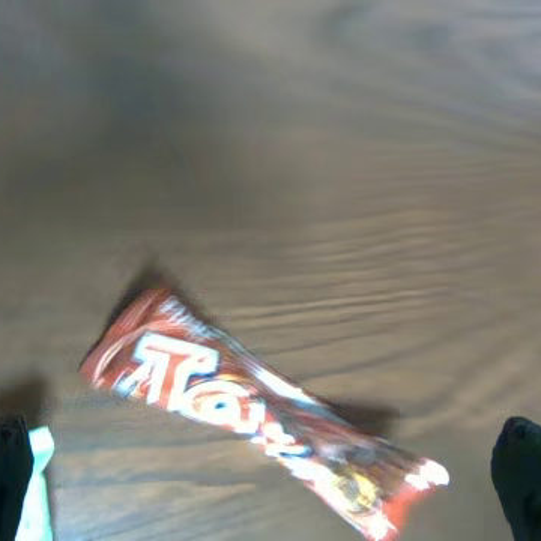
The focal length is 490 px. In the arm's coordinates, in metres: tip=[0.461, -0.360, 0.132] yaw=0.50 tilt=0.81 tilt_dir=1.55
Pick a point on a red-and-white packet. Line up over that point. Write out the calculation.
Red-and-white packet: at (170, 362)
Where the gripper would land: (109, 408)
Gap right in the picture ≈ 0.020 m
Gap up in the picture ≈ 0.020 m
Picture right, in the arm's axes = (cos(yaw), sin(yaw)) = (cos(0.50), sin(0.50)) = (0.878, 0.479)
Picture up, in the arm's axes = (-sin(yaw), cos(yaw)) = (-0.479, 0.878)
Move = gap right * picture right + gap up * picture up = 0.020 * (0.878, 0.479) + 0.020 * (-0.479, 0.878) = (0.008, 0.027) m
New position = tip + move = (0.461, -0.360) + (0.008, 0.027) = (0.469, -0.333) m
Distance to move = sqrt(0.008^2 + 0.027^2) = 0.028 m
Lined up before moving (within 0.02 m)? 0.028 >= 0.02, so no
